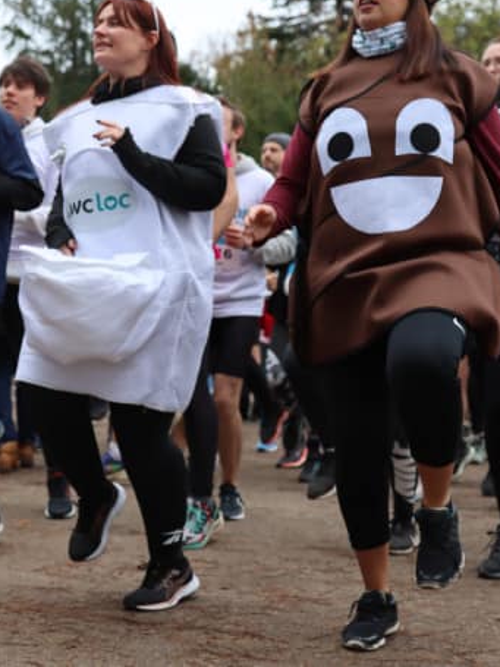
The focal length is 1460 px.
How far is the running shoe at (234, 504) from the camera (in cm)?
729.7
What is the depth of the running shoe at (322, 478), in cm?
810.2
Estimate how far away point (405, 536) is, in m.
6.18
